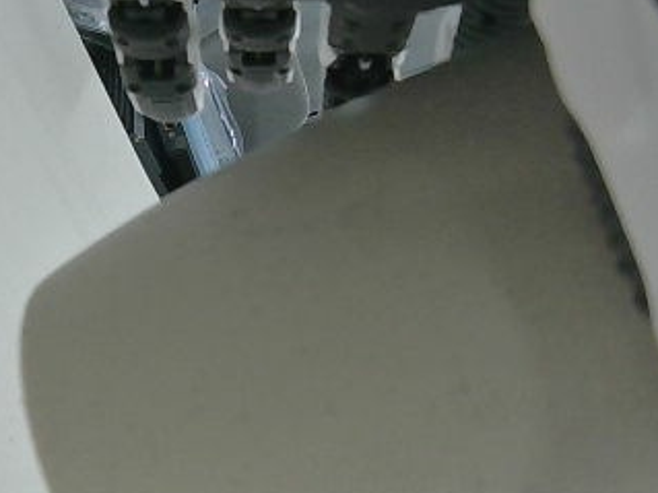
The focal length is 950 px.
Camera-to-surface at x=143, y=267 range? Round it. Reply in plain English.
Along the camera's viewing axis, the surface at x=143, y=267 is 12 cm out.
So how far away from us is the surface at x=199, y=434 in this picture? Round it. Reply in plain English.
The camera sees the surface at x=199, y=434 at a depth of 12 cm.
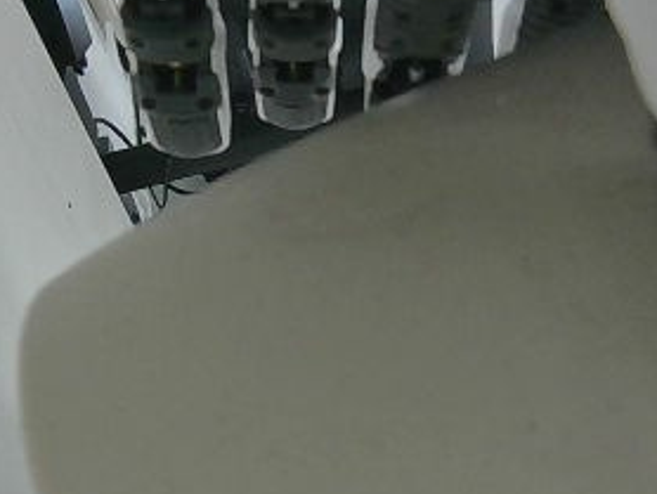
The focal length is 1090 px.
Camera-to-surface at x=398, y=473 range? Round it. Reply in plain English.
Along the camera's viewing axis, the surface at x=398, y=473 is 12 cm out.
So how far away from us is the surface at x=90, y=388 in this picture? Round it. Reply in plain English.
The camera sees the surface at x=90, y=388 at a depth of 13 cm.
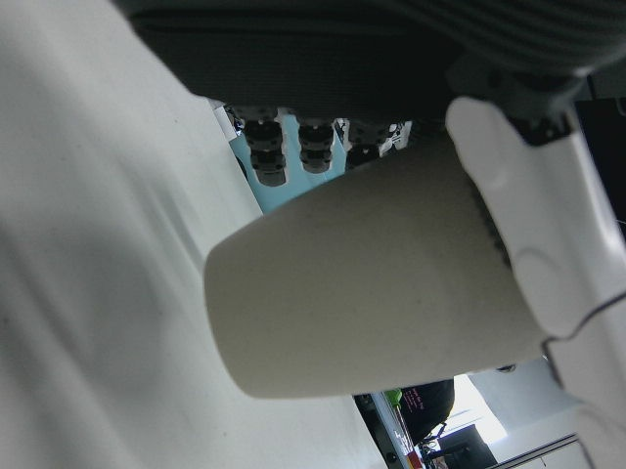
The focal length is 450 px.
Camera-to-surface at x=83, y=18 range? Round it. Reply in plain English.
Along the camera's viewing axis, the surface at x=83, y=18 is 25 cm out.
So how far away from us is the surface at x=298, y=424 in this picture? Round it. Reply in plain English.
The camera sees the surface at x=298, y=424 at a depth of 32 cm.
